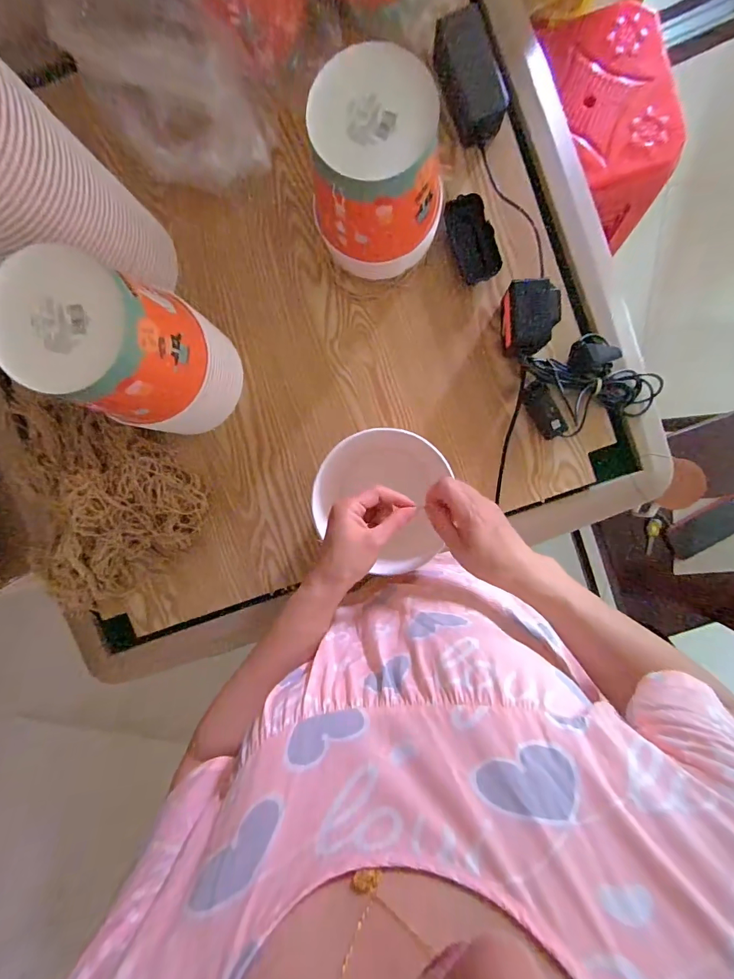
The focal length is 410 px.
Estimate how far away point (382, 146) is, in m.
0.41
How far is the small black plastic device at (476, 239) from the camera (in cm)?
55.6
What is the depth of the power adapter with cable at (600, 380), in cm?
55.4
